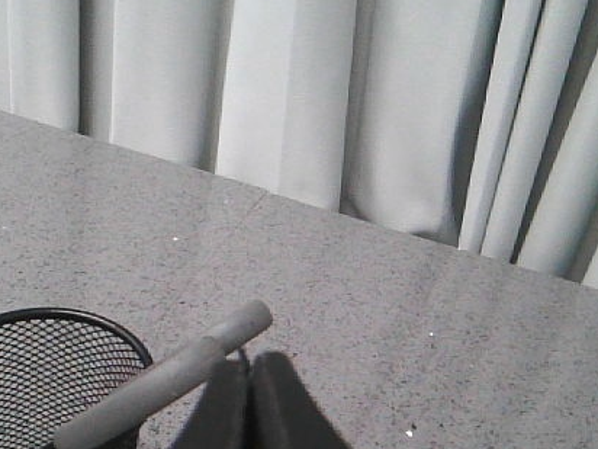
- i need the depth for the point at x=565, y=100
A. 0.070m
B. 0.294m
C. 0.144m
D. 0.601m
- D.
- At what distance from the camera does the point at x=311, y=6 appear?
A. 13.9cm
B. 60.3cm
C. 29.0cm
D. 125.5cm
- B.
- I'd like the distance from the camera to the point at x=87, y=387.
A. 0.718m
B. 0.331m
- B.
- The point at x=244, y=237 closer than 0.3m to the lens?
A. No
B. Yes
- A.
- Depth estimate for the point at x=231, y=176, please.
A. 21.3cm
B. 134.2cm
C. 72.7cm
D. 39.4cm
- C.
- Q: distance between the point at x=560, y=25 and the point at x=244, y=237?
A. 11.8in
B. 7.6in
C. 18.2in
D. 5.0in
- A.
